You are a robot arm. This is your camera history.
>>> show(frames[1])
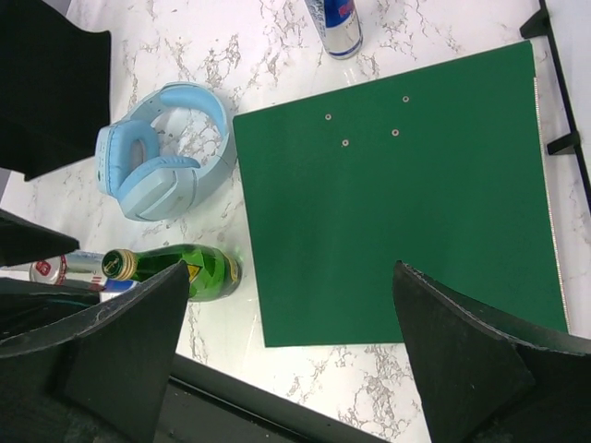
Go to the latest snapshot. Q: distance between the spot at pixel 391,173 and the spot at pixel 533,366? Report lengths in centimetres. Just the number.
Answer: 33.4
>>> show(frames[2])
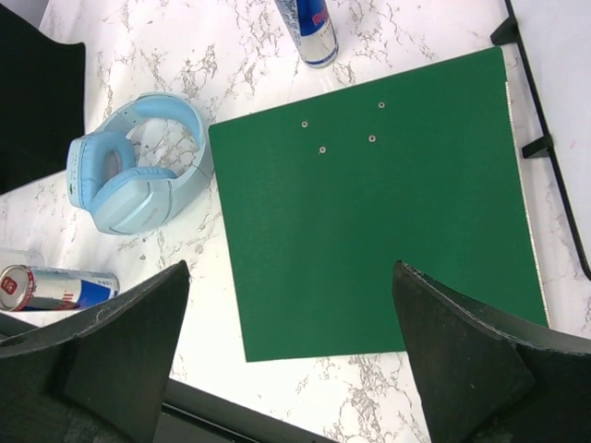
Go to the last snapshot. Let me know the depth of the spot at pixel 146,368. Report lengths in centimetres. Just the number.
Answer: 10.7
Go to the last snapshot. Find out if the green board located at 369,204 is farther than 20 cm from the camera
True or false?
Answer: True
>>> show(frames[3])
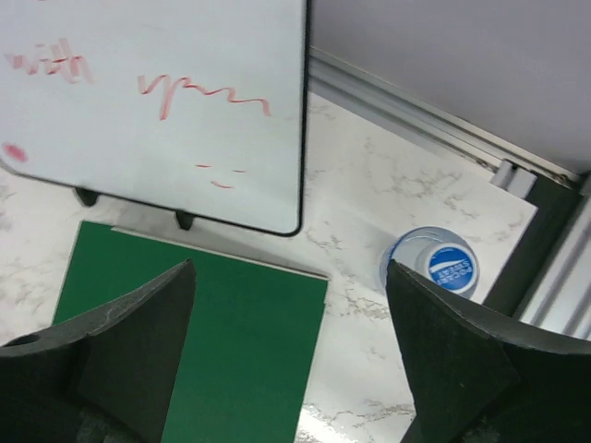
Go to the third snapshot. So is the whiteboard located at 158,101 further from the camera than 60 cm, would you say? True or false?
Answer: False
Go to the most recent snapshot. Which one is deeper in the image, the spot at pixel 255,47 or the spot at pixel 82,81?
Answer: spot at pixel 82,81
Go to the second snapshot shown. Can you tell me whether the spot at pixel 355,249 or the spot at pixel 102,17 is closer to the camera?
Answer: spot at pixel 355,249
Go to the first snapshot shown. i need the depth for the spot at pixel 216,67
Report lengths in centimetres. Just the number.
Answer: 56.4
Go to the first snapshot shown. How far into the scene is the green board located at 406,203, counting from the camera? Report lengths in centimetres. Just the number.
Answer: 37.8
